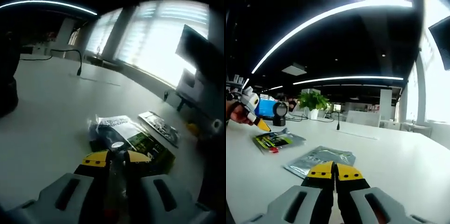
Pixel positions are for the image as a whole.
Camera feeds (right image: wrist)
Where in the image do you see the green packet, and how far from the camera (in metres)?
[276, 139], 0.238 metres

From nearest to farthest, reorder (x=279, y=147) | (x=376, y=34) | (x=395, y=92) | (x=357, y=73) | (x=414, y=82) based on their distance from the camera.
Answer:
(x=279, y=147), (x=376, y=34), (x=414, y=82), (x=357, y=73), (x=395, y=92)

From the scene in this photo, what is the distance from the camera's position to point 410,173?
0.14m

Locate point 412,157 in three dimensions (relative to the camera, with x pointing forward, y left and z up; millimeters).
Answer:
(226, -241, -145)

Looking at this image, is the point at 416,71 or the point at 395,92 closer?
the point at 416,71

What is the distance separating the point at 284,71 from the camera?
3.92 metres

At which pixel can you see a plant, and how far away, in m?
(312,100), 1.004 m

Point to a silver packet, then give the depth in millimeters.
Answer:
(319, 159), 203 millimeters

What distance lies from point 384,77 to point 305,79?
3.82m

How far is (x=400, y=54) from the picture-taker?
213.3 centimetres

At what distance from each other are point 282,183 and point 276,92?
261.45 inches

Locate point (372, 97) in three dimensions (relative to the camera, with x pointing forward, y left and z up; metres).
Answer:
(4.996, -1.818, 0.788)

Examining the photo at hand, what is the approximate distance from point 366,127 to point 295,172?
31.92 inches

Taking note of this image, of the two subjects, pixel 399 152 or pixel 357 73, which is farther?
pixel 357 73

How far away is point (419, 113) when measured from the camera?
5.697 ft

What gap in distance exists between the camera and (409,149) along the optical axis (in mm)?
308

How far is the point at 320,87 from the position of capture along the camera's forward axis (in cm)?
537.5

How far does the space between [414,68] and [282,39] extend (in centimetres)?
403.9

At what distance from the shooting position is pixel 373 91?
5.08 meters

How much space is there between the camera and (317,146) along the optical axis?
0.981 ft
